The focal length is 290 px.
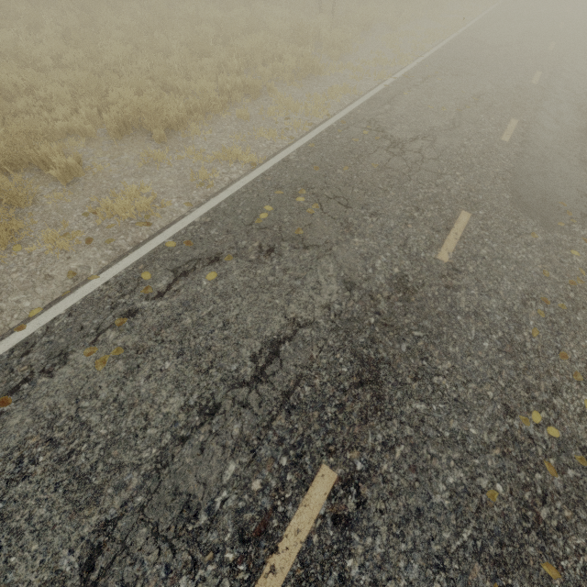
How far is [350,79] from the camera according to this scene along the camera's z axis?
8.95 meters

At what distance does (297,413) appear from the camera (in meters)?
3.13

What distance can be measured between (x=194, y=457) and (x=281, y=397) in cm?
100

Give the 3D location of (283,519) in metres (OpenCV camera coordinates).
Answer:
(-0.09, 2.01, 2.61)

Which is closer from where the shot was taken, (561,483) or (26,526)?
(26,526)

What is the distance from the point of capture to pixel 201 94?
662 cm

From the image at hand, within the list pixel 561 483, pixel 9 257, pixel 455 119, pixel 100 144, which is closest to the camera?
pixel 561 483

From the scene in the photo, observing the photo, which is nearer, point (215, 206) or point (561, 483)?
point (561, 483)

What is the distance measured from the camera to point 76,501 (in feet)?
8.34

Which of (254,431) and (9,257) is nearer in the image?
(254,431)

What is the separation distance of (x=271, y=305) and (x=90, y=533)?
270 cm

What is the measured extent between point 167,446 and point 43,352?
5.98ft

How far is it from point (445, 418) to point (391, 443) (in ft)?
2.39

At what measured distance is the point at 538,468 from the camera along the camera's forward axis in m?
3.13

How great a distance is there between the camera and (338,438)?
3.03 metres

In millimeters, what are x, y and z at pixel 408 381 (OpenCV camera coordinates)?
(1360, 1035, 3467)

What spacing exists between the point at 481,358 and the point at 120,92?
8.24 m

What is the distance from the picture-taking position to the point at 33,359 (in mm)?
3217

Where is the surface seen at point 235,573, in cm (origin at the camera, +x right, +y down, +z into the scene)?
(-47, 227, 238)

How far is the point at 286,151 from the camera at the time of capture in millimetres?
6086

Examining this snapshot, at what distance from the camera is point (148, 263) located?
13.5 feet

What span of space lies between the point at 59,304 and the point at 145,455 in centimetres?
224

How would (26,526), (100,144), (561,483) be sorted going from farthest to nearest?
(100,144) → (561,483) → (26,526)
